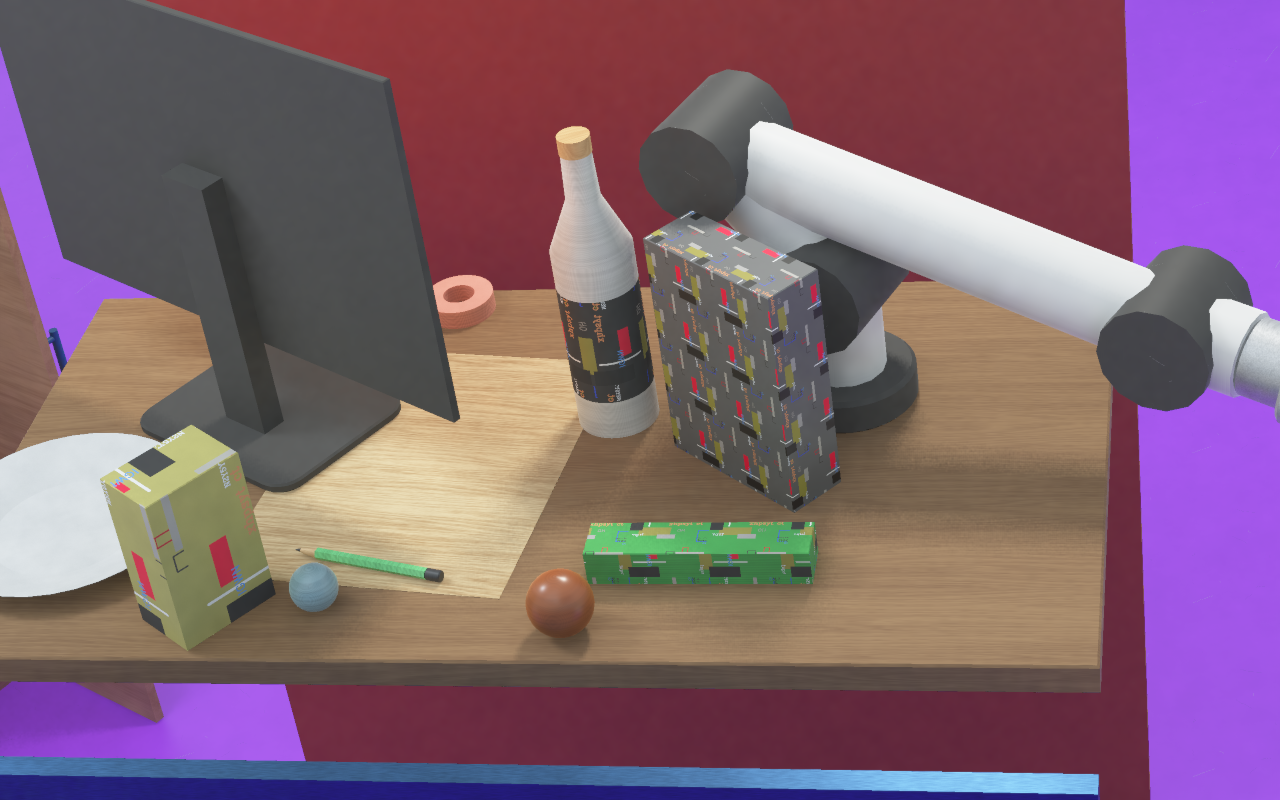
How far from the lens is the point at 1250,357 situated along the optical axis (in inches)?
88.20

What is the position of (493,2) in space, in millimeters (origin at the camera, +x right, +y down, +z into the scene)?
(-150, -408, 2776)

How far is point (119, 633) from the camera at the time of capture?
7.746 ft

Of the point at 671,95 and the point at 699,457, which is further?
the point at 671,95

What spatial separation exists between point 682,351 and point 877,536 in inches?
9.40

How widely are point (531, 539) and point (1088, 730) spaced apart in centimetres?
107.6

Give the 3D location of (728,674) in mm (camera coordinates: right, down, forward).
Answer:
(73, 226, 2228)

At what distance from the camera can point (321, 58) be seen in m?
2.237

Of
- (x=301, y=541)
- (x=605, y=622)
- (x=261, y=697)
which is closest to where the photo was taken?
(x=605, y=622)

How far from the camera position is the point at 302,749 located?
3.458 metres

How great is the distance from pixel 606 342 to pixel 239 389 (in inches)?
14.46

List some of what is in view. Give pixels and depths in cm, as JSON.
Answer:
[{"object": "ball", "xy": [560, 603], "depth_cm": 223.9}]

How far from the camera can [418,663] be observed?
7.473ft

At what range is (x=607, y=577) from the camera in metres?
2.322

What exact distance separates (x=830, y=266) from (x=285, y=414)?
22.28 inches

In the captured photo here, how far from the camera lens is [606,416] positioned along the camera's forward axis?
2.489 metres

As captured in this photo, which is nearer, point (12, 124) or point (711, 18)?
point (711, 18)

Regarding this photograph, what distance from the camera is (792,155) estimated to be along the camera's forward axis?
7.772 ft
